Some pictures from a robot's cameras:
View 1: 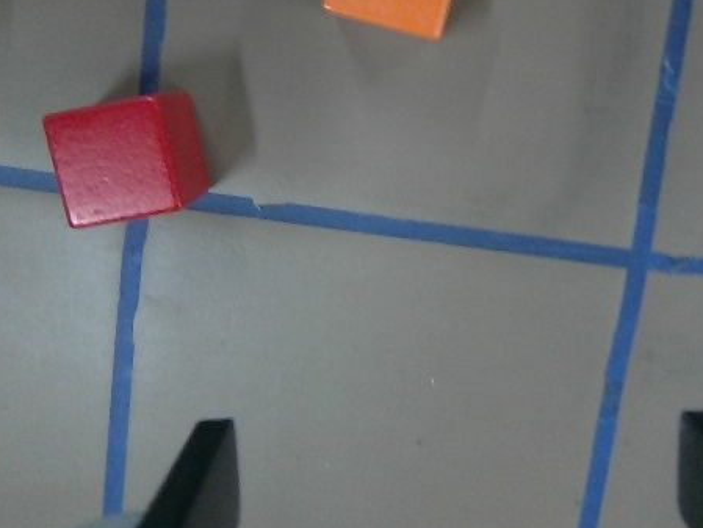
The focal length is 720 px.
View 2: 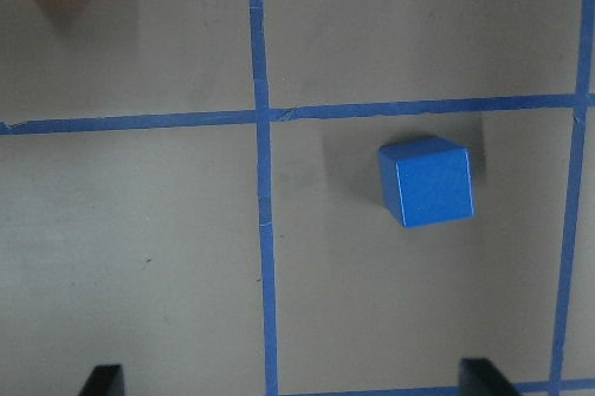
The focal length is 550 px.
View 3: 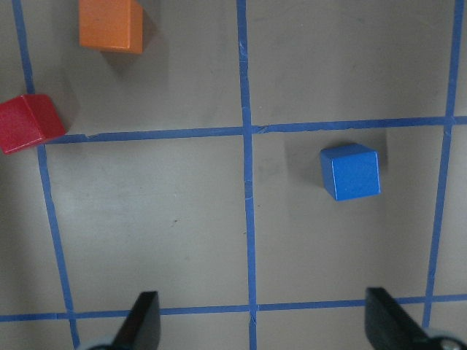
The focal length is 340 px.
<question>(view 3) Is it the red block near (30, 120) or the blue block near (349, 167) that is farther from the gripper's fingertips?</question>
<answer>red block</answer>
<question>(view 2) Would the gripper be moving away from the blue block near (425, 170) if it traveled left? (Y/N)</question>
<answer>Y</answer>
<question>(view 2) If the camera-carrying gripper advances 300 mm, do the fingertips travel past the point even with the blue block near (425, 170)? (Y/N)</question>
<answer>Y</answer>
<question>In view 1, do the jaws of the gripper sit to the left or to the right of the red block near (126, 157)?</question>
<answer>right</answer>
